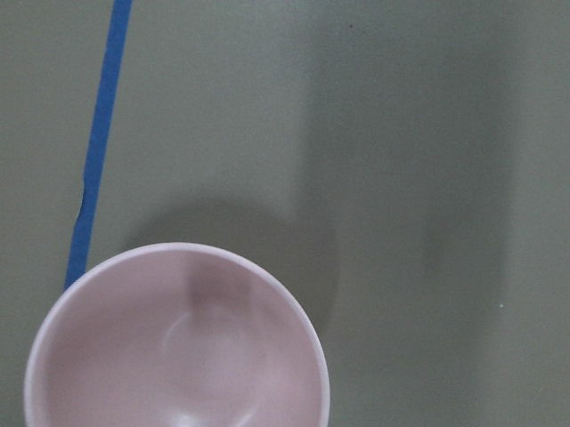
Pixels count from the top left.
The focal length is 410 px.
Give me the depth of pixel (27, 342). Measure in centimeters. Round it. That's 22cm.
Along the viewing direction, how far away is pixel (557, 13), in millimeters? Around 221mm.
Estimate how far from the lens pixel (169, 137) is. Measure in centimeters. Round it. That's 22cm.
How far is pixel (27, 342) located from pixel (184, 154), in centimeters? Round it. About 13cm.
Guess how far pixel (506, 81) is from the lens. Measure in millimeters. Close to 221mm.
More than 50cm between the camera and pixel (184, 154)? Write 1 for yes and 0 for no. 0
